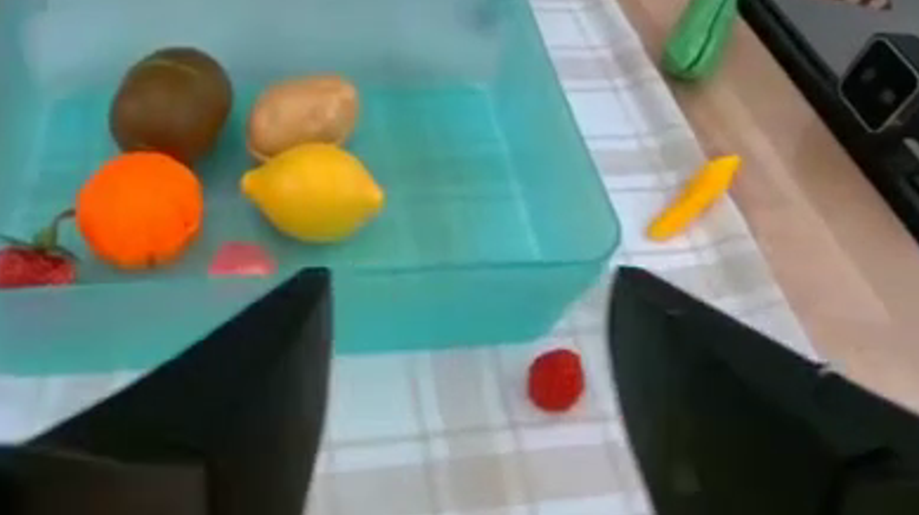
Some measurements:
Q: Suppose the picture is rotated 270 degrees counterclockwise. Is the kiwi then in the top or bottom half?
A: top
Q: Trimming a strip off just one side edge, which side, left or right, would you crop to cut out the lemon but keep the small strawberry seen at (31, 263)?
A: right
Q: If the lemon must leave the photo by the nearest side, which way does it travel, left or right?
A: left
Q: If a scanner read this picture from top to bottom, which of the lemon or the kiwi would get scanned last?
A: the lemon
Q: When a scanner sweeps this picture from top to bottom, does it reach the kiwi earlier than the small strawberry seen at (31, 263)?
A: yes
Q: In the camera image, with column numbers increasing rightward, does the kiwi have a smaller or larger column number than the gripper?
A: smaller
